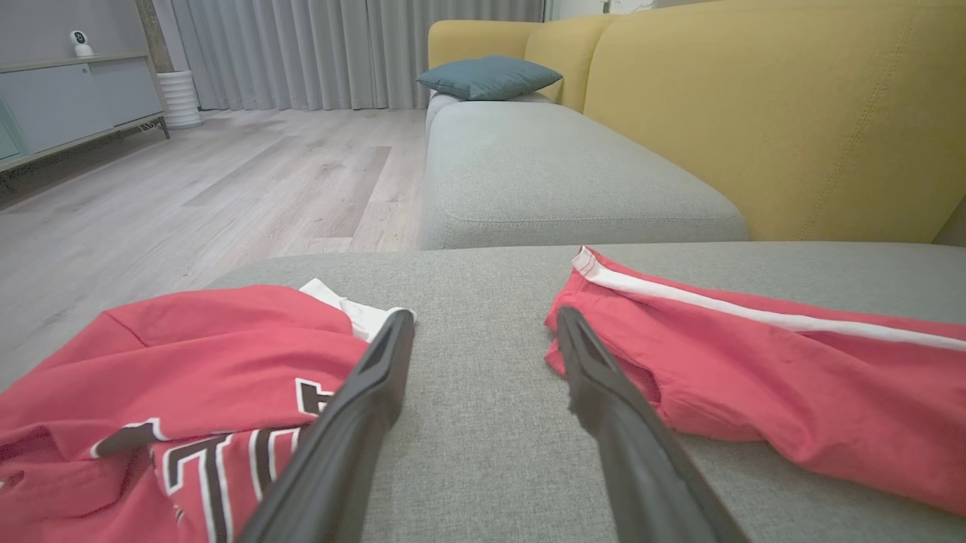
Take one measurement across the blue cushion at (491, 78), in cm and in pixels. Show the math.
True span ≈ 64.9 cm
Endpoints: (417, 78), (561, 78)
Span in pixels = 561 − 417 = 144 px
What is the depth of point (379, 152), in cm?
211.0
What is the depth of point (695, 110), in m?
0.807
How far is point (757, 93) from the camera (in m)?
0.645
